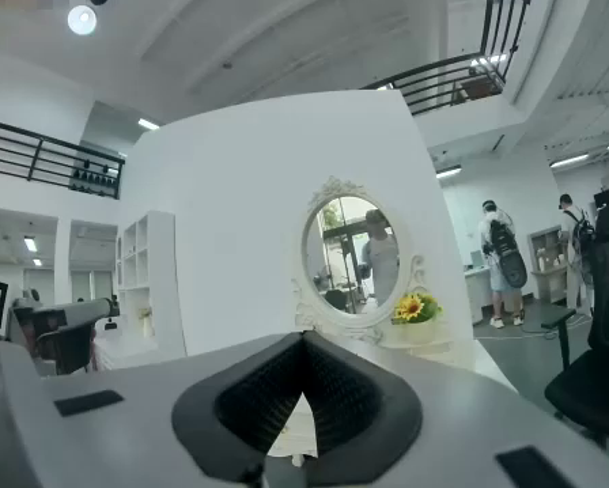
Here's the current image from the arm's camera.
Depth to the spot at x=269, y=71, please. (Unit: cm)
383.2 cm.

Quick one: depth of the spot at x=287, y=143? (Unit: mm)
1163 mm.

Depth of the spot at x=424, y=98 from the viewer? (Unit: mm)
2219 mm.

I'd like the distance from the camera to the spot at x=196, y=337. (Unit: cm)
145.2 cm.

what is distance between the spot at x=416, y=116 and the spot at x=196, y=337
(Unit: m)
3.352 m.

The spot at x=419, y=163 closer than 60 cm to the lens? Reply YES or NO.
NO.

